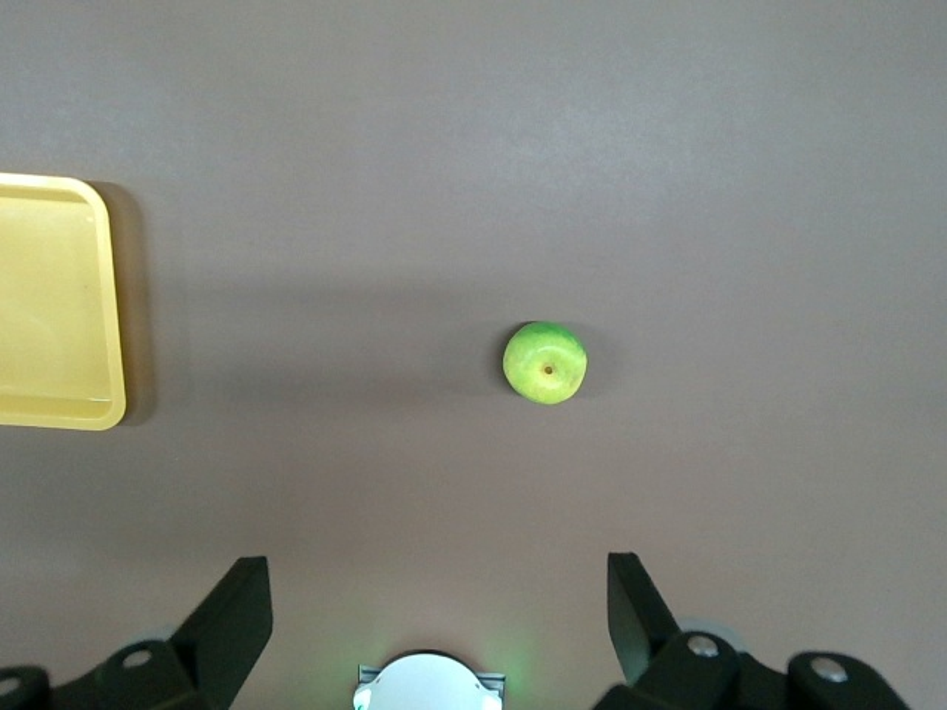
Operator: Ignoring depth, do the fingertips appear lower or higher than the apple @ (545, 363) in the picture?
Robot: In the picture, the fingertips appear lower than the apple @ (545, 363).
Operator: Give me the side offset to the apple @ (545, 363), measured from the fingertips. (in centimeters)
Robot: Roughly 8.0 cm right for the apple @ (545, 363).
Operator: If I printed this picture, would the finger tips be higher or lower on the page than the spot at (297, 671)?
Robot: In the picture, the finger tips appear higher than the spot at (297, 671).
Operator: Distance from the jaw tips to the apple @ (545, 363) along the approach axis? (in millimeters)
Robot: About 393 mm.
